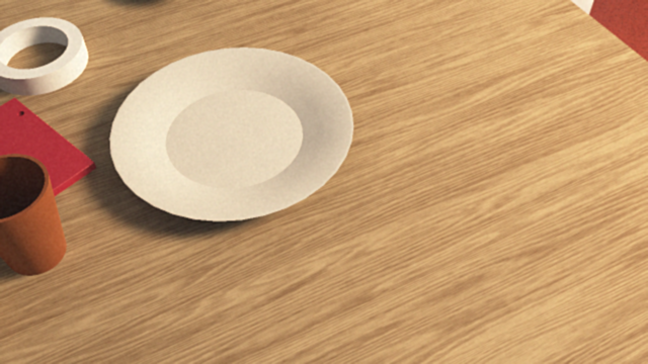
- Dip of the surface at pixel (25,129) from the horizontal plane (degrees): 0
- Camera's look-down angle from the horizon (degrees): 50
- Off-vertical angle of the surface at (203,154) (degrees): 90
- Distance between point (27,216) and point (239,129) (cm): 24.0
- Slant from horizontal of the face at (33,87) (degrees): 90
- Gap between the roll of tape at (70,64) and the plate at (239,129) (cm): 8.7
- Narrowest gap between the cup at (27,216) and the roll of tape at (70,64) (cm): 18.5
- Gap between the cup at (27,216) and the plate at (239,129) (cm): 6.7
